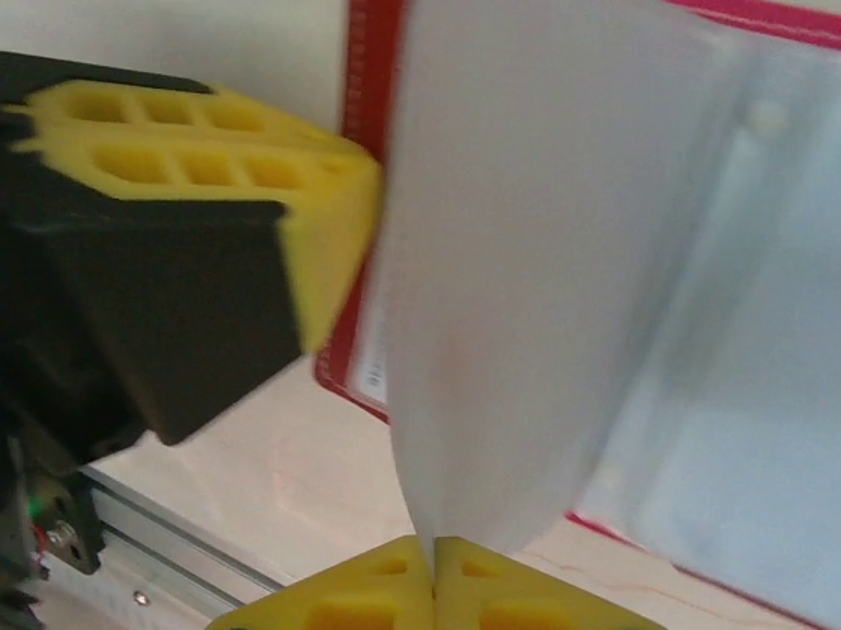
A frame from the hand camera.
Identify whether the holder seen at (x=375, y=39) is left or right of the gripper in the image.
left
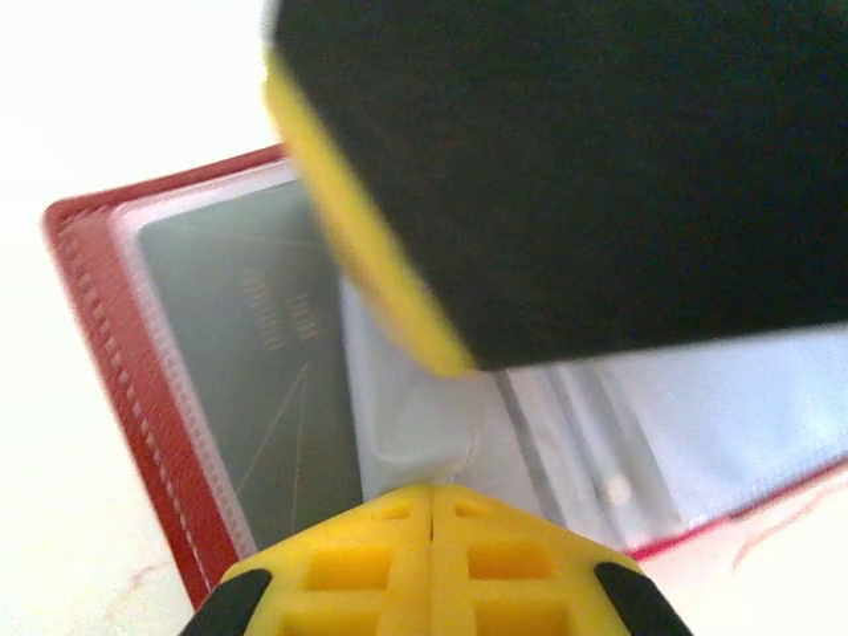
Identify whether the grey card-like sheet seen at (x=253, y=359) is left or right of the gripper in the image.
left
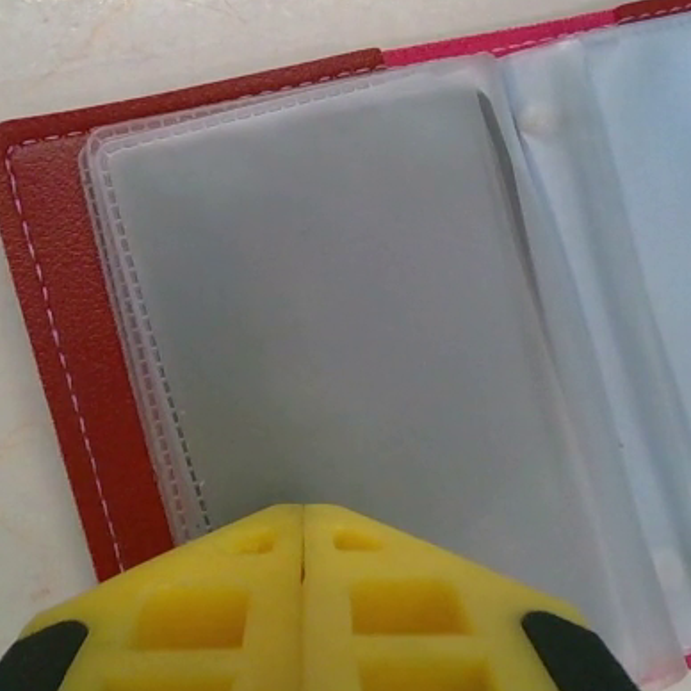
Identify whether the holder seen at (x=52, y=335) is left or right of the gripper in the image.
left
